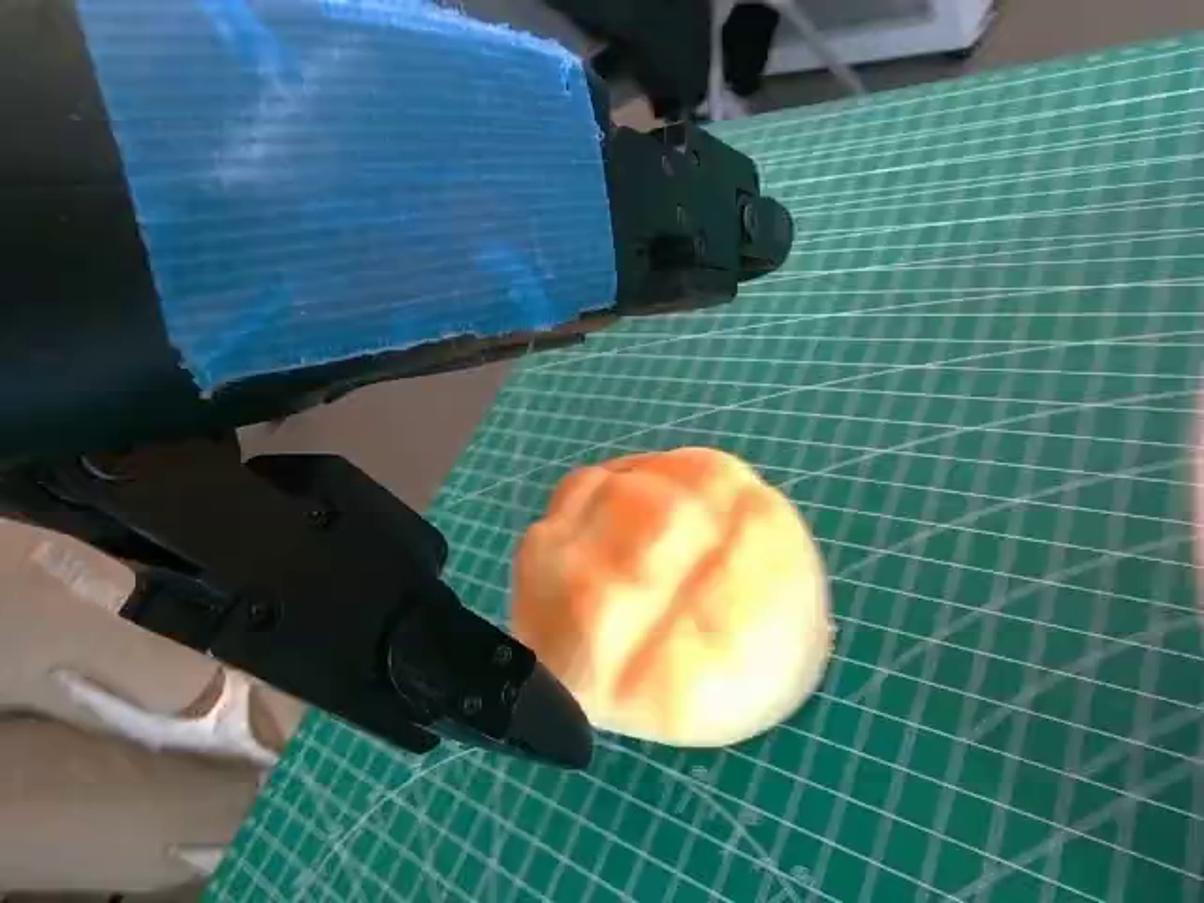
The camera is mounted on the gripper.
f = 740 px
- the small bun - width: 7.3 centimetres.
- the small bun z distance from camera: 15.7 centimetres.
